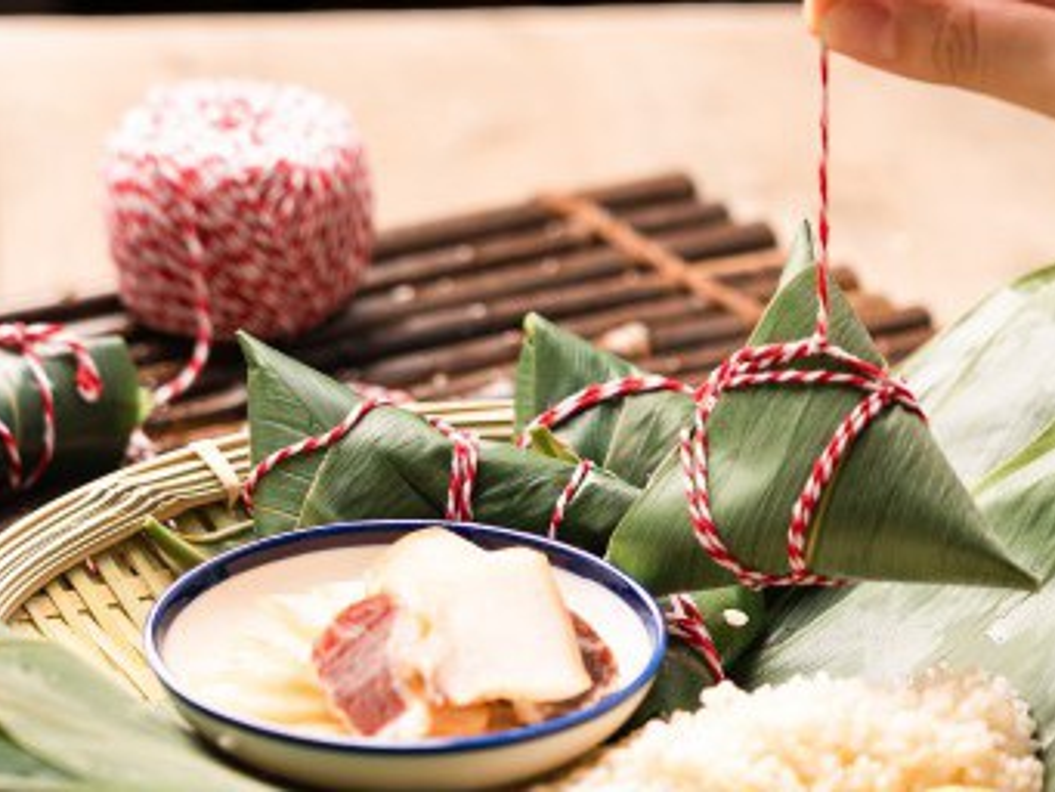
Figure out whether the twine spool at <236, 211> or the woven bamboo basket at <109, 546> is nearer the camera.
the woven bamboo basket
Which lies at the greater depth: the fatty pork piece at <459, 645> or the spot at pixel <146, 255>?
the spot at pixel <146, 255>
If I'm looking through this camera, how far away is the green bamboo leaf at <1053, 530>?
86.3 cm
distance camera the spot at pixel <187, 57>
138.9 cm
